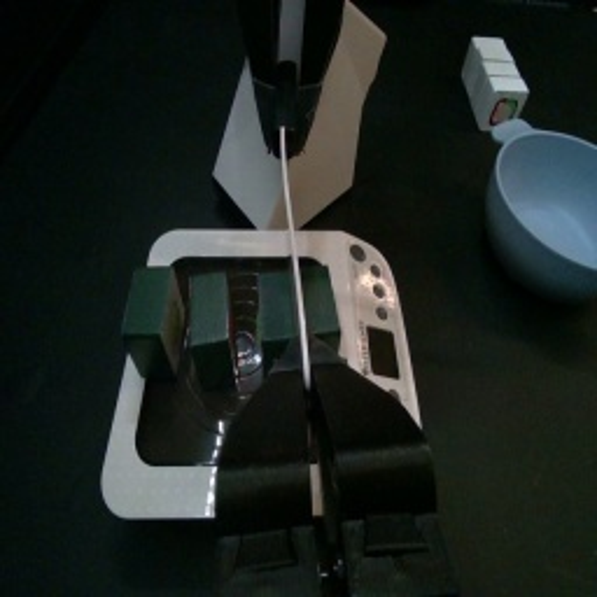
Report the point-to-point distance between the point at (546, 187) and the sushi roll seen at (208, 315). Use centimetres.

29.9 cm

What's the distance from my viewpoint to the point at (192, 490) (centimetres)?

17.6 cm

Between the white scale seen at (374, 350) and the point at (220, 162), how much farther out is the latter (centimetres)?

6.6 cm

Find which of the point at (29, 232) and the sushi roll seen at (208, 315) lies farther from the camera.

the point at (29, 232)

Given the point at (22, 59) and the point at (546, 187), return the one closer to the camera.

the point at (546, 187)

